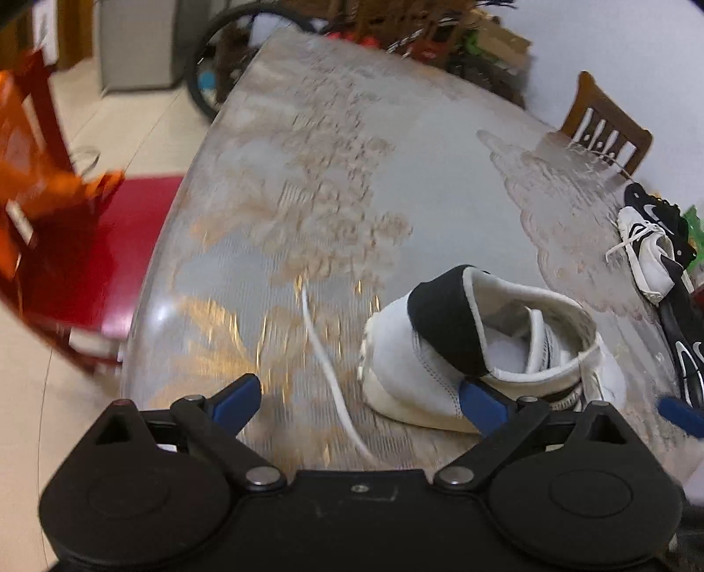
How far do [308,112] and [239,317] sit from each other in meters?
0.242

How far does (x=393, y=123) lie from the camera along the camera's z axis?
340mm

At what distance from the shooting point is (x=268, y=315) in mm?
185

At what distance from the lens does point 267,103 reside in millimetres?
292

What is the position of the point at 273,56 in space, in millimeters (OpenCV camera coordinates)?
(-125, -353, 361)

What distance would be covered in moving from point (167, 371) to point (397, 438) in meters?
0.132

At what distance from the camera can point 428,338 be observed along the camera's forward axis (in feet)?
0.427

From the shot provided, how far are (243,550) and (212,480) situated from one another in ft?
0.063

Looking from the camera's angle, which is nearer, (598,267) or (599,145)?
(598,267)

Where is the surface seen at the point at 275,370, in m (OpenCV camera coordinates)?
(-0.046, 0.037, 0.171)

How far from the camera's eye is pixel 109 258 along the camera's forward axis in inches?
19.18

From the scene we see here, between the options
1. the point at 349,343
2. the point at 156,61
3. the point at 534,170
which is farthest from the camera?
the point at 156,61

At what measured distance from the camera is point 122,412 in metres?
0.072

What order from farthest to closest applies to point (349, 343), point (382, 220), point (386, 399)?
point (382, 220) → point (349, 343) → point (386, 399)

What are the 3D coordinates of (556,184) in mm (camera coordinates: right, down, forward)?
(310, -187, 427)

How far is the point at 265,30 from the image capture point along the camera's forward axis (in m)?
1.149

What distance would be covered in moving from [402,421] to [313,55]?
50.7cm

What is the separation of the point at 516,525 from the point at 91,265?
27.44 inches

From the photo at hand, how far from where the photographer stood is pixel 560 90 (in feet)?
4.028

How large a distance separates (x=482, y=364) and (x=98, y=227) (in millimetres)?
727

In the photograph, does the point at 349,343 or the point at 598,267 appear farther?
the point at 598,267

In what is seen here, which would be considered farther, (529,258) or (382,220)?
(529,258)

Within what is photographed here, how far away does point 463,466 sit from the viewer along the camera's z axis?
6.1cm
